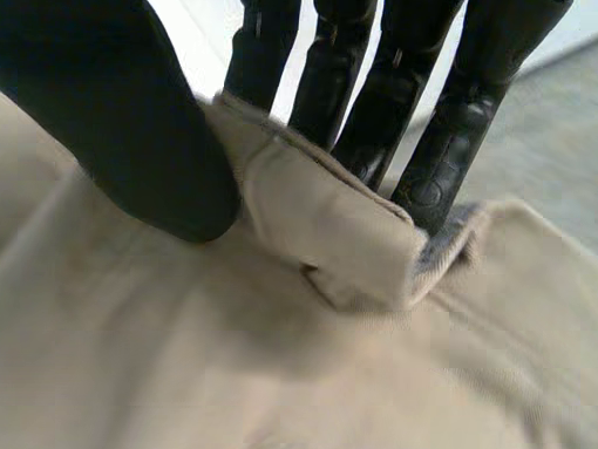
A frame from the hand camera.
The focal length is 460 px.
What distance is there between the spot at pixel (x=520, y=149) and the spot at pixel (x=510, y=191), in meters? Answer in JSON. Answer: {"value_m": 0.081}
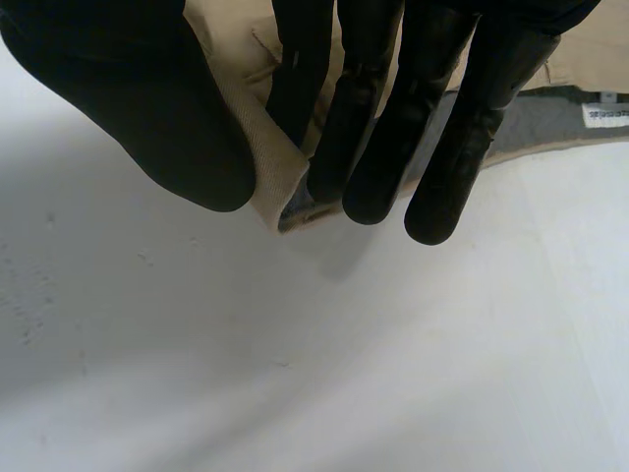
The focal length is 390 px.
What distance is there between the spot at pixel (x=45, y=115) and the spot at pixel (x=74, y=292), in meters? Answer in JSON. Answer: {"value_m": 0.062}
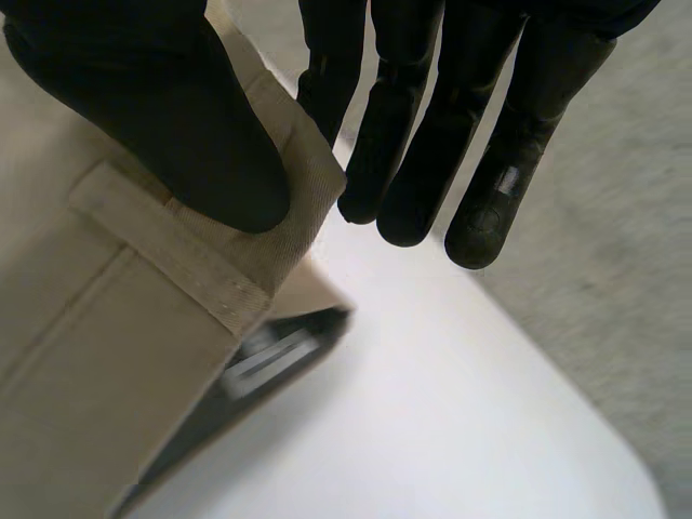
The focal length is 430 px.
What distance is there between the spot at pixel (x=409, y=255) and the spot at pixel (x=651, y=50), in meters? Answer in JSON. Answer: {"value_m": 0.361}
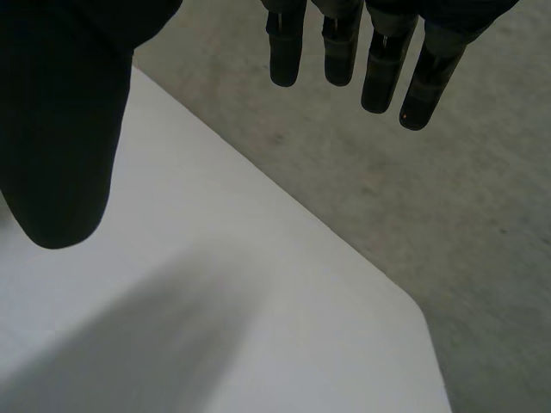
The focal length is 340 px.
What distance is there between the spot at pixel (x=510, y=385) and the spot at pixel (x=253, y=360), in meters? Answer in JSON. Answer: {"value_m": 0.672}
